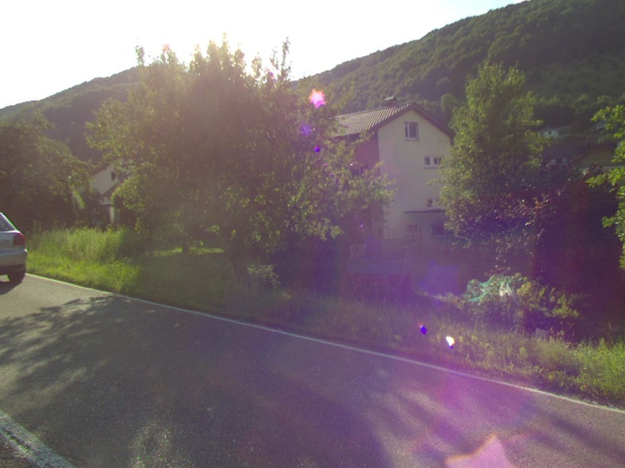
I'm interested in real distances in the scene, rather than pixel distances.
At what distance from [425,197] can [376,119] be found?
5.95 meters

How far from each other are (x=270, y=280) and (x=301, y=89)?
299 inches

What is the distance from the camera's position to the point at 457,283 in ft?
65.0

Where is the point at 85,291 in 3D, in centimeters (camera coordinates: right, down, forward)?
(-390, 95, 969)

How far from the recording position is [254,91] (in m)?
13.2

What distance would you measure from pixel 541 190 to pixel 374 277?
18.0 feet

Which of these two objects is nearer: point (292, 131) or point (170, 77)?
point (170, 77)

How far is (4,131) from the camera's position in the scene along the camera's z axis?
27676mm

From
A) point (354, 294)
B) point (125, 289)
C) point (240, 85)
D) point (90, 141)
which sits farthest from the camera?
point (354, 294)

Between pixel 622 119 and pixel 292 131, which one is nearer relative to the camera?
pixel 622 119

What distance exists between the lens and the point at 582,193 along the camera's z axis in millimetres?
14617

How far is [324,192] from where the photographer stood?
13833 mm

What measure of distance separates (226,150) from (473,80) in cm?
1289

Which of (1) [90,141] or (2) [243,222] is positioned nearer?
(2) [243,222]

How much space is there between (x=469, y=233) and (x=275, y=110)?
9411 mm

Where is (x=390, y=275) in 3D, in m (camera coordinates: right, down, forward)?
(2.32, 1.19, 16.05)

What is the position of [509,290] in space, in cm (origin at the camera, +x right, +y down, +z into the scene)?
(484, 133, 1313)

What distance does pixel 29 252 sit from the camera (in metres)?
9.09

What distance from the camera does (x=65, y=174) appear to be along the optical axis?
30.5 m

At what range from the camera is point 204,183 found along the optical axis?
1162cm

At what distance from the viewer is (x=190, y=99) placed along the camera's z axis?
37.2 feet

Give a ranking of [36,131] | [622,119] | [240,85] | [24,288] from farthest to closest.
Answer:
1. [36,131]
2. [240,85]
3. [24,288]
4. [622,119]

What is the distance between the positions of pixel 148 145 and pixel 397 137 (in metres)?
21.4
